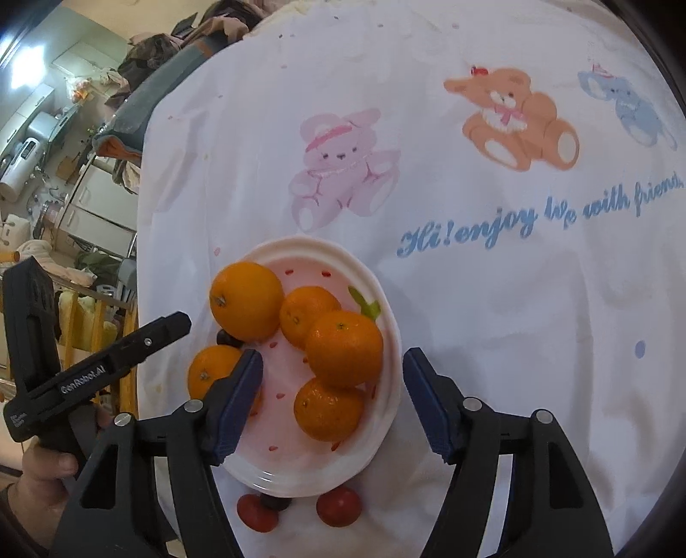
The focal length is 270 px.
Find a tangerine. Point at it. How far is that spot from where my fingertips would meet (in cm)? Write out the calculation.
Where the fingertips would meet: at (334, 358), depth ~ 12.9 cm
Tangerine: at (303, 304), depth ~ 17.1 cm
Forward = object depth - fingertip depth = 17.1 - 12.9 = 4.2 cm
Right of the fingertips ~ -2.0 cm
Down from the fingertips ~ -2.4 cm
Total distance = sqrt(forward**2 + right**2 + down**2) = sqrt(4.2**2 + (-2.0)**2 + (-2.4)**2) = 5.2 cm
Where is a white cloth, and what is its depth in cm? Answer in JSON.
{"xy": [532, 347], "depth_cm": 11.2}
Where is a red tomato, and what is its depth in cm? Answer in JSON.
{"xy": [339, 508], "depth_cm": 12.3}
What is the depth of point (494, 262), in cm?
13.6
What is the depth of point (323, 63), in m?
0.283
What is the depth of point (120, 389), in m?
1.079
